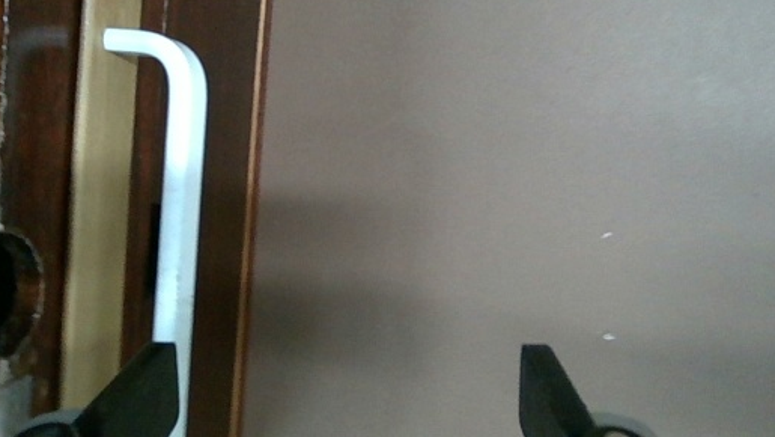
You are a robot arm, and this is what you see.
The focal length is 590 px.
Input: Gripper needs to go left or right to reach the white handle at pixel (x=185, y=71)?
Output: Left.
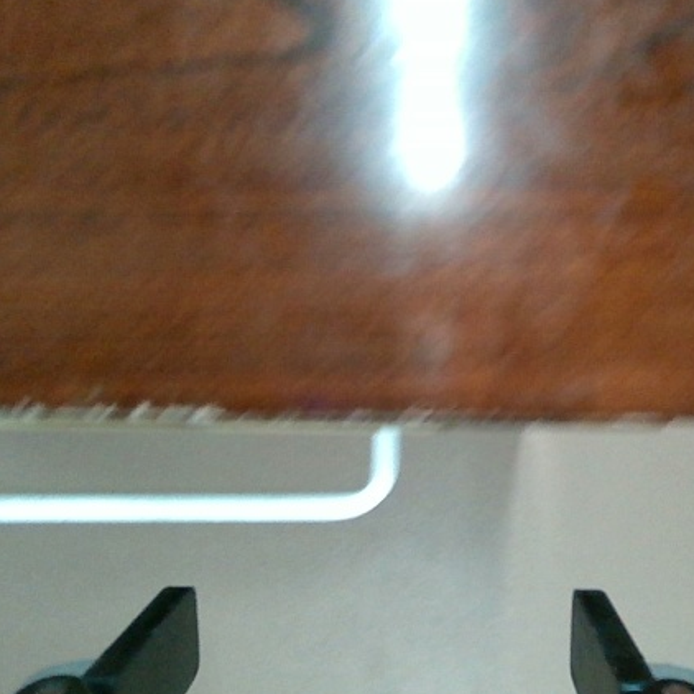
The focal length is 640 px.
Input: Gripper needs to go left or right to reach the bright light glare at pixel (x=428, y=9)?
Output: Right.
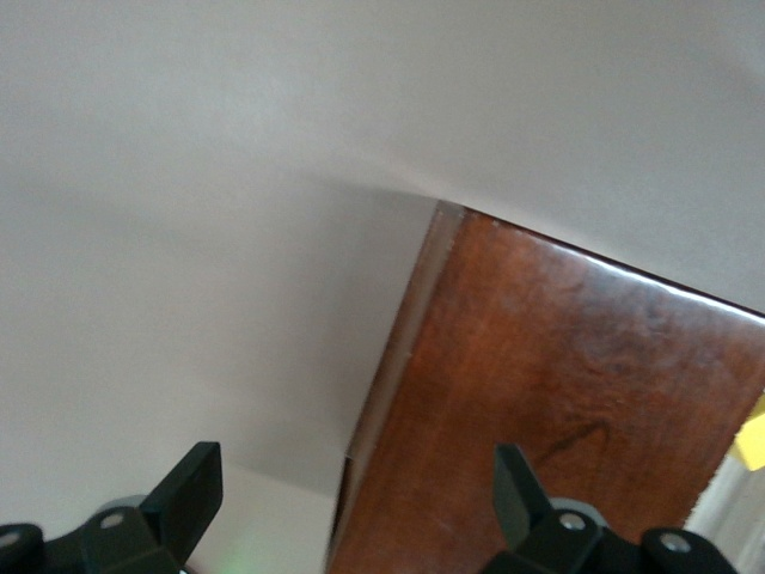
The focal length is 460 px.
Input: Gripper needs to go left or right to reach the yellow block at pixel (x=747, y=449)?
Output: Right.
